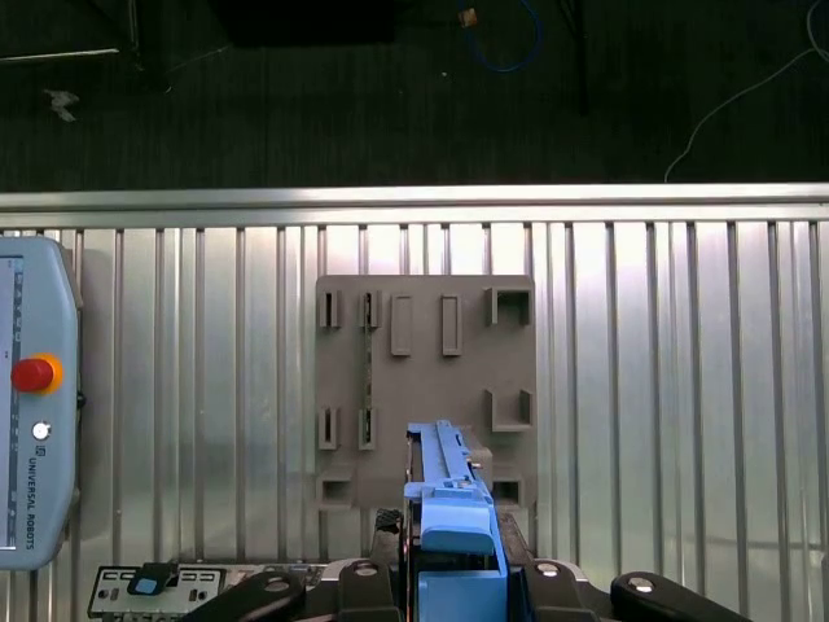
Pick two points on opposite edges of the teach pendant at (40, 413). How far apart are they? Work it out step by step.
True size ≈ 29.0 cm
Edges: (40, 237), (40, 568)
Size in the image = 568 − 237 = 331 px
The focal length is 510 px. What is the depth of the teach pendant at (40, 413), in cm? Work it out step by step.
Depth = focal length × true size ÷ size in the image = 510 × 29.0 ÷ 331 = 44.7 cm
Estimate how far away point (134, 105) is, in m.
1.322
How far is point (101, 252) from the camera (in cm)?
49.3
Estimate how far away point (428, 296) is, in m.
0.480
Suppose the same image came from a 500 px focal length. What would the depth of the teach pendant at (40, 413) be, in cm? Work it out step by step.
Depth = focal length × true size ÷ size in the image = 500 × 29.0 ÷ 331 = 43.8 cm
